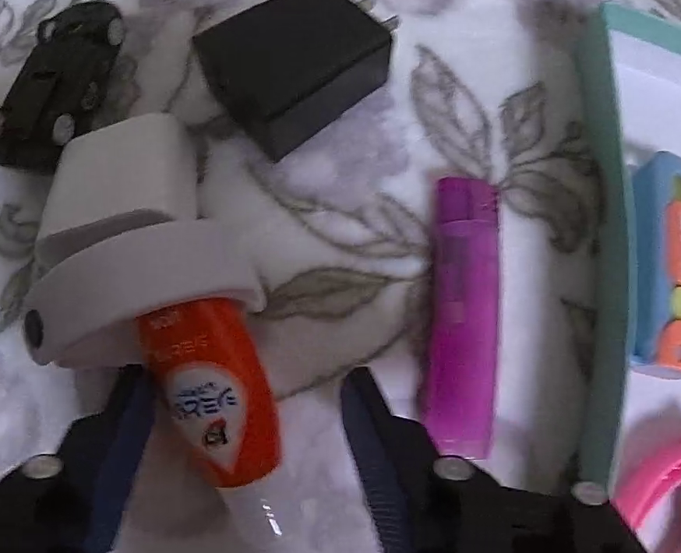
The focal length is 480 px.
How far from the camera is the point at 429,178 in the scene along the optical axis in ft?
0.484

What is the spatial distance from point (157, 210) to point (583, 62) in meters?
0.159

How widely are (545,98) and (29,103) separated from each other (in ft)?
0.588

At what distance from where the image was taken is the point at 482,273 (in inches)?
5.19

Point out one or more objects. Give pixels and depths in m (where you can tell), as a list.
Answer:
- black charger block (297, 68): 0.124 m
- purple tube (464, 309): 0.130 m
- black toy car (55, 87): 0.126 m
- orange correction-tape dispenser (215, 403): 0.104 m
- pink band (679, 504)

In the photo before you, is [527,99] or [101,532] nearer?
[101,532]

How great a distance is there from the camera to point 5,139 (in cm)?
12.2

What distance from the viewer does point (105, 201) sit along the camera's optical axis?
0.105 m

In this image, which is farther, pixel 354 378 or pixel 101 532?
pixel 354 378

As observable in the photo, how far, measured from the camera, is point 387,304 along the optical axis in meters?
0.139

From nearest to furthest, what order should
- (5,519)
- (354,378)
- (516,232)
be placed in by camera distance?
(5,519)
(354,378)
(516,232)

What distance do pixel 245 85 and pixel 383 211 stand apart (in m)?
0.055

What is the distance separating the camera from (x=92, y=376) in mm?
131

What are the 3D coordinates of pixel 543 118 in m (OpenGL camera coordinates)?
(0.075, 0.054, -0.154)

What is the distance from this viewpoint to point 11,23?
162mm

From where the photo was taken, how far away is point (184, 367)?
10.2 cm

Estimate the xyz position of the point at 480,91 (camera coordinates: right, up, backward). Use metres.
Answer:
(0.051, 0.063, -0.155)

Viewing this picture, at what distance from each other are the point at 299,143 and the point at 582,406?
0.121 metres
